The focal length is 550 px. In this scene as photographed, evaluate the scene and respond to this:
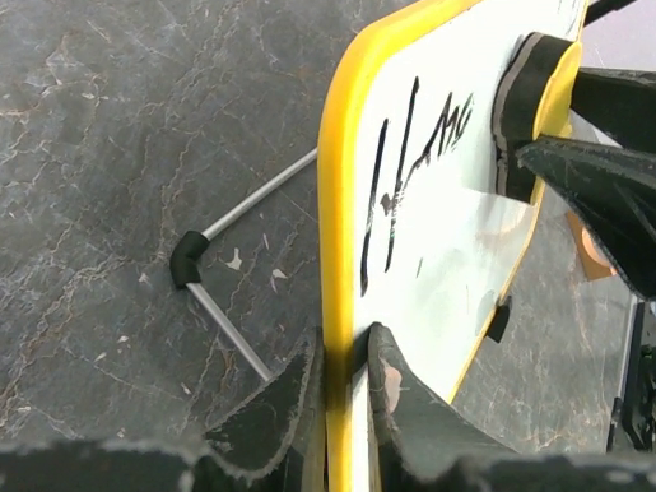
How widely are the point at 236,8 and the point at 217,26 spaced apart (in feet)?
0.071

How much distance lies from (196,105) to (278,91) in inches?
2.33

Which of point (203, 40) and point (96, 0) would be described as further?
point (203, 40)

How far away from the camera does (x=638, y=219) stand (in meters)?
0.193

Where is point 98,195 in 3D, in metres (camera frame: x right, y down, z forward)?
(-0.090, -0.020, 0.221)

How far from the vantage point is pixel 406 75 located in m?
0.112

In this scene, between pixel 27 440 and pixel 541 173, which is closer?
pixel 27 440

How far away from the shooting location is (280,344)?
0.850 feet

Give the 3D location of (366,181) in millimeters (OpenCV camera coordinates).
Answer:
(8, -12, 108)

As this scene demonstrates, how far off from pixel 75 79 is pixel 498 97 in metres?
0.167

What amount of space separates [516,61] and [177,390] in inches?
6.88

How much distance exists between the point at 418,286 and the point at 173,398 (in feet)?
0.368

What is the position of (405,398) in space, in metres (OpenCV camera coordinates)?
(0.013, 0.026, 0.094)

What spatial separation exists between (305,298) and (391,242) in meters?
0.150

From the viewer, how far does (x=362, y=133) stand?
0.101 metres

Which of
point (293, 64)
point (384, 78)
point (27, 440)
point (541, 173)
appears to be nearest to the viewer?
point (384, 78)

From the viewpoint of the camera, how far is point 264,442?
0.247 ft

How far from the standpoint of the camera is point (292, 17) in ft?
1.120

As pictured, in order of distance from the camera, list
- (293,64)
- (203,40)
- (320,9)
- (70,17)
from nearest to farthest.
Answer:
(70,17)
(203,40)
(293,64)
(320,9)

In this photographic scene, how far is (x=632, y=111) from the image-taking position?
0.658 ft

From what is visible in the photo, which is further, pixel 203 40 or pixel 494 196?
pixel 203 40

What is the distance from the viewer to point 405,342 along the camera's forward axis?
0.167 meters

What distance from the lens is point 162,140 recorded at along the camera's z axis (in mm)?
250
